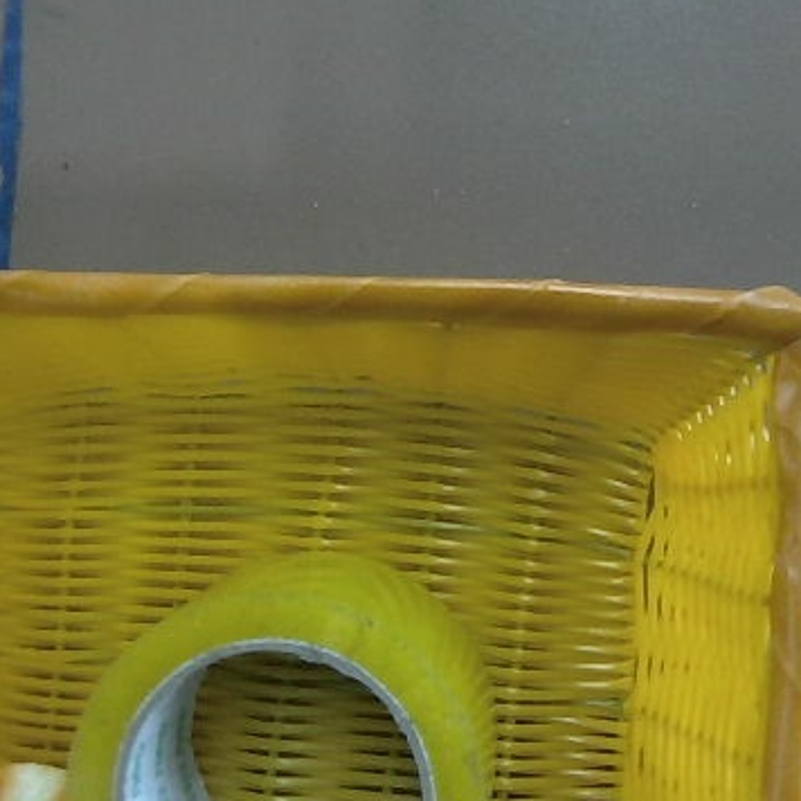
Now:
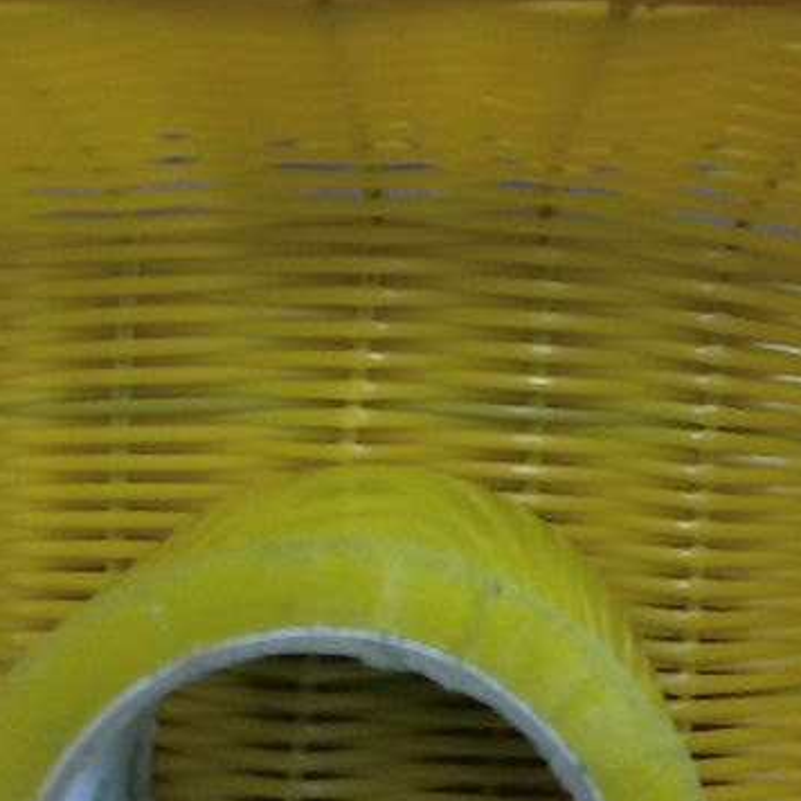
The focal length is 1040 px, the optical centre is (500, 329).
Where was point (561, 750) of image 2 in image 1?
[400, 710]
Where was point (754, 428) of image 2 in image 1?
[560, 539]
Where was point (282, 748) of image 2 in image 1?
[269, 718]
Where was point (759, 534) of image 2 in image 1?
[560, 604]
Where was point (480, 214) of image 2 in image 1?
[399, 405]
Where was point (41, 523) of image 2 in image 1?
[136, 576]
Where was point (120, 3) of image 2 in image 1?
[197, 316]
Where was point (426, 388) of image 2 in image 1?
[364, 506]
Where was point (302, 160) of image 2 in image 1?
[295, 374]
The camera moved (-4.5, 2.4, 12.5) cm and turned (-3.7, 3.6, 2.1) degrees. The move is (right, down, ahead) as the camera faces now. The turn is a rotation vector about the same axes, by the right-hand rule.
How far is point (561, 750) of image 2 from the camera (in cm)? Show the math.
In image 1: (400, 710)
Lens distortion: small
Without the rotation = (400, 710) rotated by (3.7, -3.6, -2.1) degrees = (349, 643)
Disparity in x = 349 - 561 = -212 px
Pixels from centre = 349 - 500 = -151 px
Depth = (focal length * move right - pixels from centre * move ahead) / disparity = (1040 * (-4.5) - (-151) * 12.5) / (-212) = (-4680 - (-1887.5)) / (-212) = -2792.5 / (-212) = 13.2 cm
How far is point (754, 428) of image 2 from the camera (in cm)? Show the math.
In image 1: (560, 539)
Lens distortion: small
Without the rotation = (560, 539) rotated by (3.7, -3.6, -2.1) degrees = (501, 468)
Disparity in x = 501 - 754 = -253 px
Pixels from centre = 501 - 500 = 1 px
Depth = (focal length * move right - pixels from centre * move ahead) / disparity = (1040 * (-4.5) - 1 * 12.5) / (-253) = (-4680 - 12.5) / (-253) = -4692.5 / (-253) = 18.5 cm
